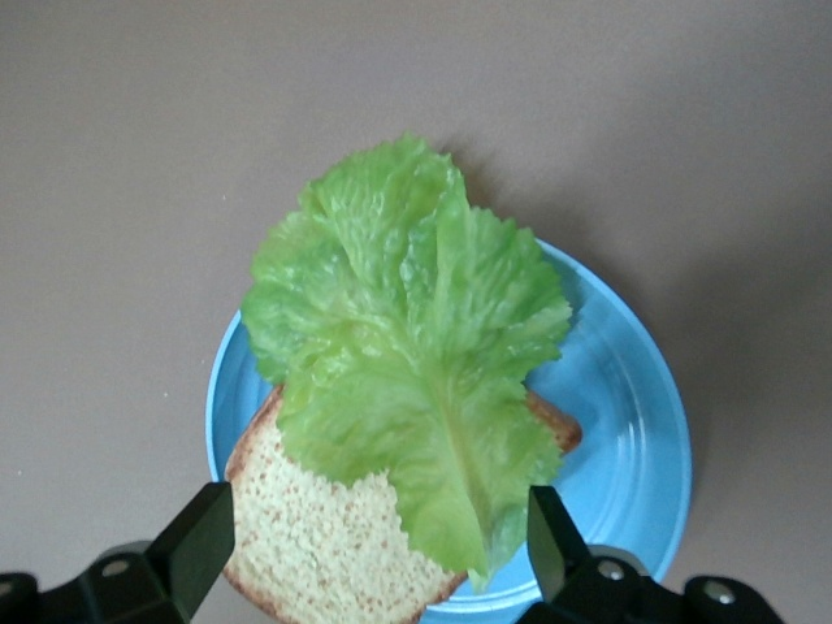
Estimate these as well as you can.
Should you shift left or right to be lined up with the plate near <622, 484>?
right
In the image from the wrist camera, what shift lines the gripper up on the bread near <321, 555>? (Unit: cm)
left by 2.6cm, down by 3.6cm
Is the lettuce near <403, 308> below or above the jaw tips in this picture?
above
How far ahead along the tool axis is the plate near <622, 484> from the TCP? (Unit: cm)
3.6cm
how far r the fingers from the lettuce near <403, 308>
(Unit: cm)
6.3cm
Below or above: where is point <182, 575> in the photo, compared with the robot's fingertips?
below
